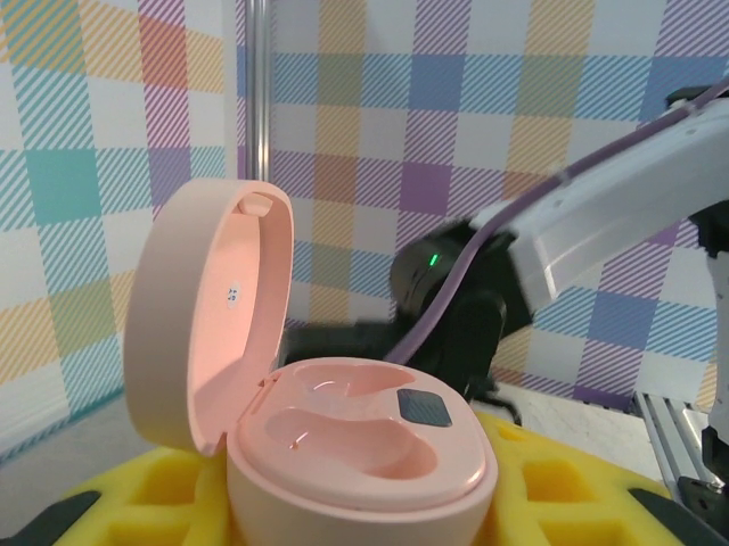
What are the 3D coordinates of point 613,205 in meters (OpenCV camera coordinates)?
(0.150, -0.041, 0.260)

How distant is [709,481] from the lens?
1.786 ft

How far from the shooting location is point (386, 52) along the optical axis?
0.76 metres

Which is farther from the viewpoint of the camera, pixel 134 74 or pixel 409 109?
pixel 409 109

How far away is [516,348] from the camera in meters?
0.81

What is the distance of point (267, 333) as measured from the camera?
9.9 centimetres

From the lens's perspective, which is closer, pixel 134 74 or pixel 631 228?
pixel 631 228

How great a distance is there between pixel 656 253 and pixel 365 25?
0.60 m

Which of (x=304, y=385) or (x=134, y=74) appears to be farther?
(x=134, y=74)

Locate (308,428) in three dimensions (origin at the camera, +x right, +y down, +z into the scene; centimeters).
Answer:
(-0.8, 2.4, 6.9)

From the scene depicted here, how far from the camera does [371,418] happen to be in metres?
0.07

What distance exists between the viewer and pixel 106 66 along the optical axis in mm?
572

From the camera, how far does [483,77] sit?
28.08 inches

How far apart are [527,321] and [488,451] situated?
212mm

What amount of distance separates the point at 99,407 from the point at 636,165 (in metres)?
0.69

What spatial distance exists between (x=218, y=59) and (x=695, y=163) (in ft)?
2.38

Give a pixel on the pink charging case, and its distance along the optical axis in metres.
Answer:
(362, 446), 0.067 metres

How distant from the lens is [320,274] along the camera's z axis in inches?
36.25
